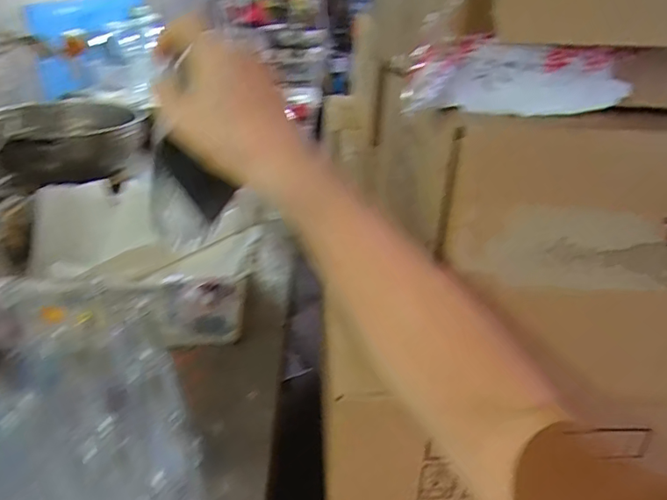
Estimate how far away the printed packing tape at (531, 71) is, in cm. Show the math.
Edge pixels: (409, 78), (632, 87)
Physical size ≈ 14.8 cm
Size in pixels = √((632 − 409)² + (87 − 78)²) = 223 px
Focal length ≈ 530 px
Depth = focal length × physical size ÷ size in pixels = 530 × 14.8 ÷ 223 = 35.2 cm
